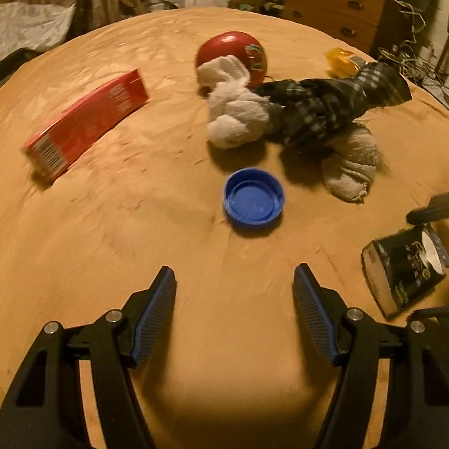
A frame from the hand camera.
Input: Point to the red ball, then give the depth in centimeters.
Output: column 233, row 55, 17 cm
Input: Point to the red box.
Output: column 87, row 121
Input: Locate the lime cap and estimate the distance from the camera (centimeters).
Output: no lime cap visible
Input: Point to a blue bottle cap, then give the depth in centimeters.
Output: column 254, row 202, 14 cm
